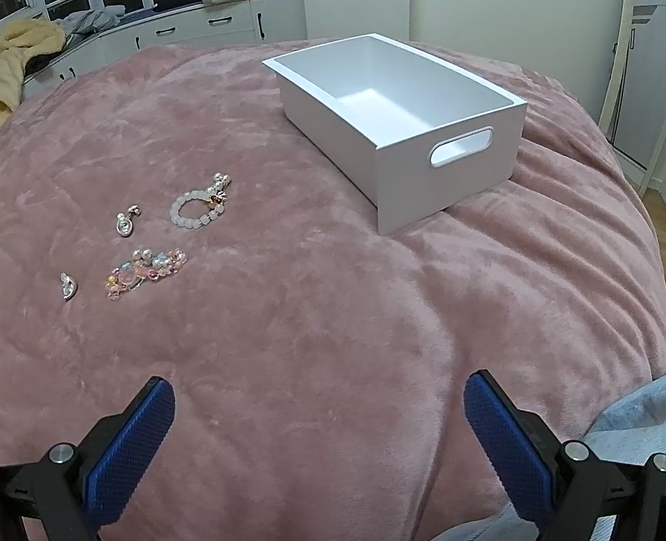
the surface at [407, 47] / the empty white rectangular box at [402, 118] distance: 0.104 meters
greater camera distance (the empty white rectangular box at [402, 118], the surface at [135, 237]): The empty white rectangular box at [402, 118]
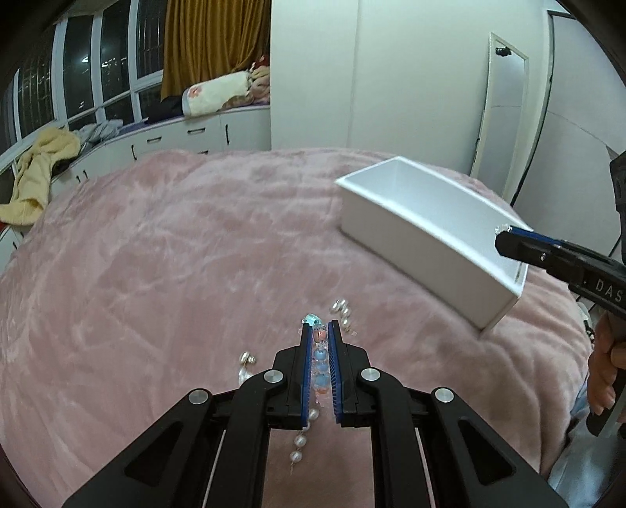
the surface at [323, 86] / the surface at [226, 290] distance: 1.050 meters
greater camera distance (the surface at [233, 88], the surface at [323, 86]): The surface at [233, 88]
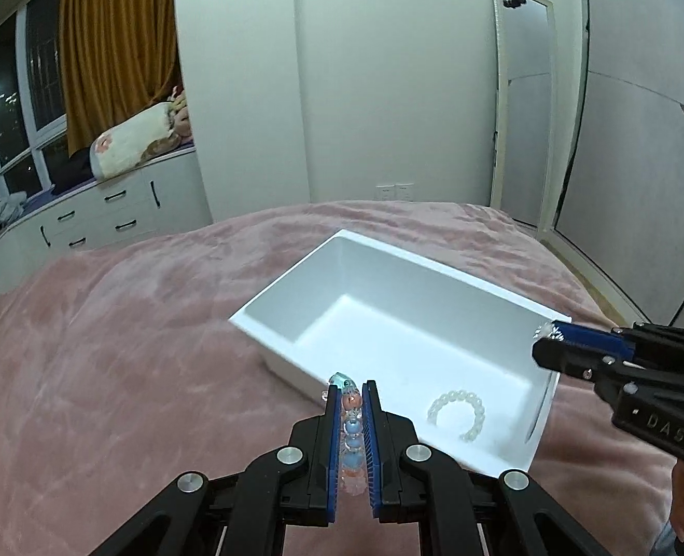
the surface at [537, 335] / the surface at [553, 99] distance: 1.584 meters
greater camera distance (the surface at [339, 525], the surface at [315, 159]): The surface at [315, 159]
